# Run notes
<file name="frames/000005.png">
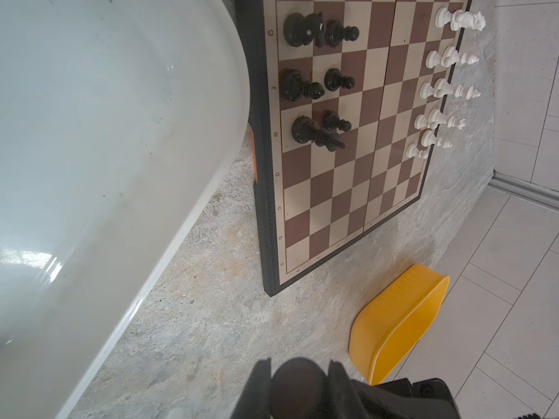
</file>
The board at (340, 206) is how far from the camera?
roughly 12.1 inches
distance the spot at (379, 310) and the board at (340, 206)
roughly 10.6 inches
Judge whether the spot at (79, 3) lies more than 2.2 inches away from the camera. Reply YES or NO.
YES
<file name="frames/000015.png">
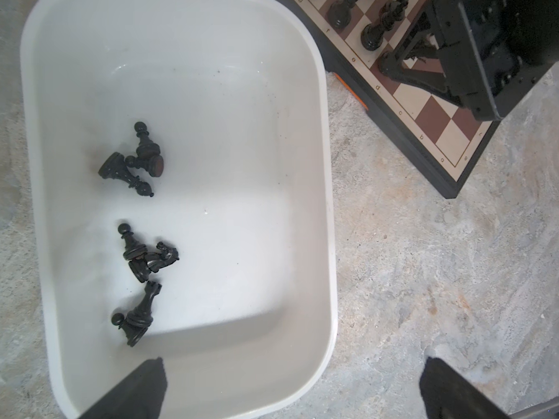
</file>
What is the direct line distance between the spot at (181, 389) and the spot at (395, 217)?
roughly 8.9 inches
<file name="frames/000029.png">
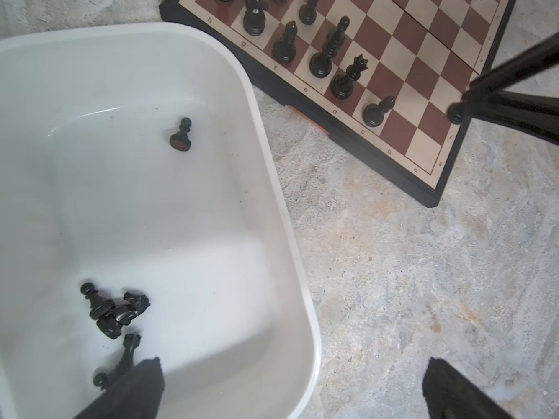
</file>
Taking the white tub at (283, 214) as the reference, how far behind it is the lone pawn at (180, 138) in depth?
roughly 1.8 inches
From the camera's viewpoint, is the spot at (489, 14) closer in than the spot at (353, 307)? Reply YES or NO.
NO
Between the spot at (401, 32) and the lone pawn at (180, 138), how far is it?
roughly 9.2 inches
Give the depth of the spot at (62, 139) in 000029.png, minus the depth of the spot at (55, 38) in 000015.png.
2.2 inches
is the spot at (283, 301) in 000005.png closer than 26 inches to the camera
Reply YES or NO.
YES
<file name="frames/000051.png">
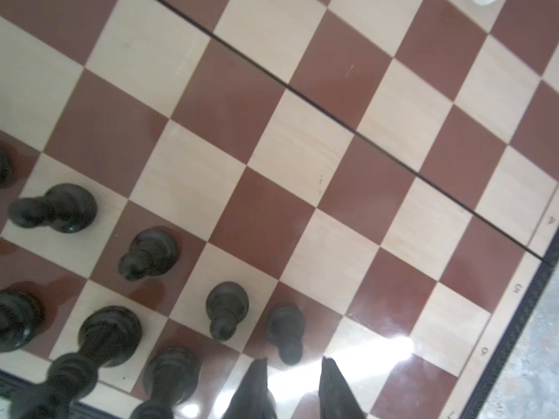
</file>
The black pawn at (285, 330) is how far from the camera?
roughly 4.2 inches
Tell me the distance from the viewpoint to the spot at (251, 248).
roughly 4.4 inches
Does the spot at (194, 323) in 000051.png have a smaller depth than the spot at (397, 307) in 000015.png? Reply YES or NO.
YES
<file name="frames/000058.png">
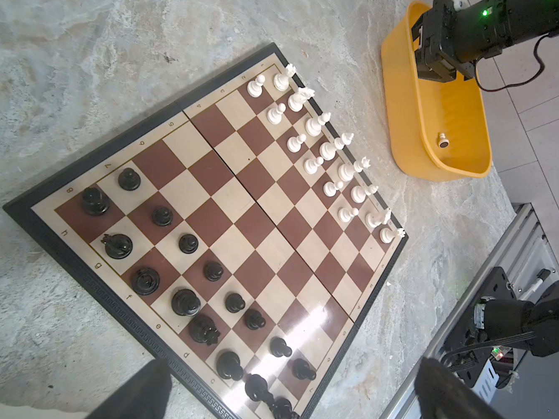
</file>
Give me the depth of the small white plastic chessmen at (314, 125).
roughly 12.7 inches
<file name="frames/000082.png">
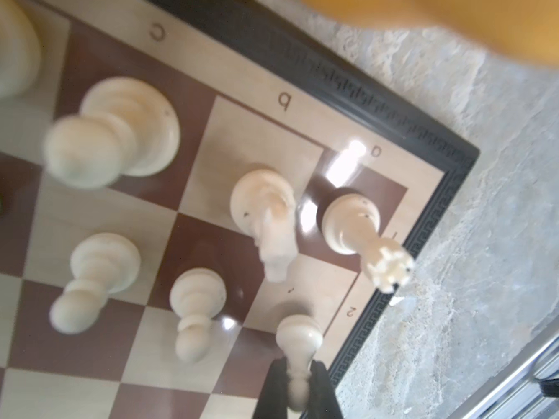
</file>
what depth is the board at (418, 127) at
roughly 3.3 inches
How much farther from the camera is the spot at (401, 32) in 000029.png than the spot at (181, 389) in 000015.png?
3.4 inches
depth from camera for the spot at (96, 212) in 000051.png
roughly 4.1 inches
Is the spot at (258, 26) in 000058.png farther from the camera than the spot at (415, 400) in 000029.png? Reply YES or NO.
YES
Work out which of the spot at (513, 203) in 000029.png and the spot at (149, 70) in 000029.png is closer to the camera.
the spot at (149, 70) in 000029.png
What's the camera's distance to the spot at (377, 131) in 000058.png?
roughly 16.2 inches
